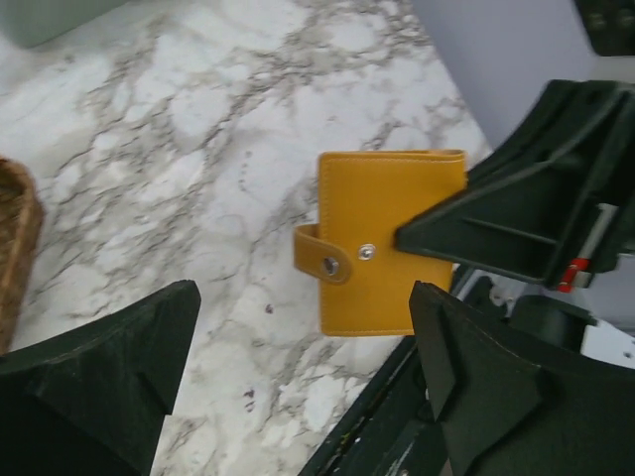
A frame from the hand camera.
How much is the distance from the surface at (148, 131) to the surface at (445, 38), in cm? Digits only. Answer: 47.0
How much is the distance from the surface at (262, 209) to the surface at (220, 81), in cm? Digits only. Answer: 13.6
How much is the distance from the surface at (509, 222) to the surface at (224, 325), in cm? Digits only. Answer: 25.6
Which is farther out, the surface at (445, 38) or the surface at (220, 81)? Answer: surface at (445, 38)
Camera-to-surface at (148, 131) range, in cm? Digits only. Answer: 34.5
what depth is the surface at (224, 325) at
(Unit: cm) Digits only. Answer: 35.5
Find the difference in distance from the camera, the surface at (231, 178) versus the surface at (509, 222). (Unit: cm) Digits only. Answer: 17.9
